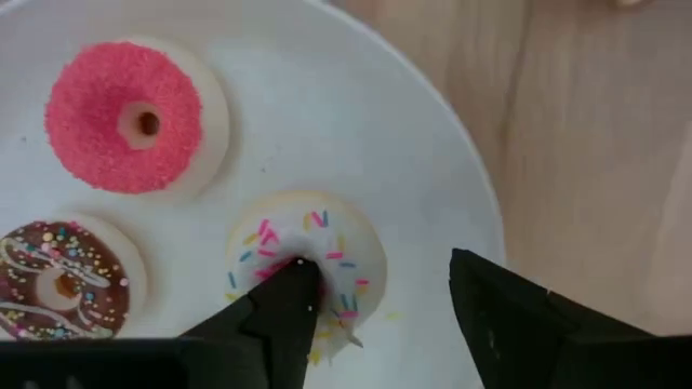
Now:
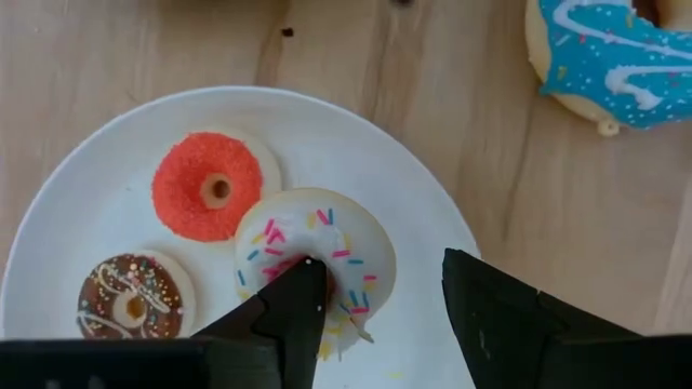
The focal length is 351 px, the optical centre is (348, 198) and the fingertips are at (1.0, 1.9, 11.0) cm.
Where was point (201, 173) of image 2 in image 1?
[114, 103]
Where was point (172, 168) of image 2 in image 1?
[70, 98]
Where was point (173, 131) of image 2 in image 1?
[58, 39]
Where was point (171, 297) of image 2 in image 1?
[108, 268]
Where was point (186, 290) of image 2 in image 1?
[127, 256]
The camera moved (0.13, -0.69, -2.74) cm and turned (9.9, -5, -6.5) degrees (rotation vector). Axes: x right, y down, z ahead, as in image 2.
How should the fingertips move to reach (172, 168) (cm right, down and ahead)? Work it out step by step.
In image 1: (70, 98)
Lens distortion: small
With the camera's turn undone = (70, 98) rotated by (-9.9, 5, 6.5) degrees = (134, 139)
Parallax in x = 134 - 172 = -38 px
Pixels from centre = 134 - 348 = -214 px
Depth = (focal length × move right - pixels from centre × move ahead) / parallax = (351 × 0.13 - (-214) × (-2.74)) / (-38) = (45.63 - 586.36) / (-38) = -540.73 / (-38) = 14.2 cm
Right of the camera = (x - centre x) × depth / focal length = (172 - 348) × 14.2 / 351 = -7.1 cm
Down from the camera = (y - centre y) × depth / focal length = (168 - 198) × 14.2 / 351 = -1.2 cm
From the fingertips = (right, down, depth) - fingertips = (-7.1, -1.2, 14.2) - (1.0, 1.9, 11.0) = (-8.1, -3.1, 3.2) cm
Would closing now pinch that exact spot? no
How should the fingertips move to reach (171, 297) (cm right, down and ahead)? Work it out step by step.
In image 1: (108, 268)
Lens distortion: small
With the camera's turn undone = (108, 268) rotated by (-9.9, 5, 6.5) degrees = (132, 302)
Parallax in x = 132 - 171 = -39 px
Pixels from centre = 132 - 348 = -216 px
Depth = (focal length × move right - pixels from centre × move ahead) / parallax = (351 × 0.13 - (-216) × (-2.74)) / (-39) = (45.63 - 591.84) / (-39) = -546.21 / (-39) = 14.0 cm
Right of the camera = (x - centre x) × depth / focal length = (171 - 348) × 14.0 / 351 = -7.1 cm
Down from the camera = (y - centre y) × depth / focal length = (297 - 198) × 14.0 / 351 = 3.9 cm
From the fingertips = (right, down, depth) - fingertips = (-7.1, 3.9, 14.0) - (1.0, 1.9, 11.0) = (-8.1, 2.0, 3.0) cm
Would closing now pinch that exact spot? no
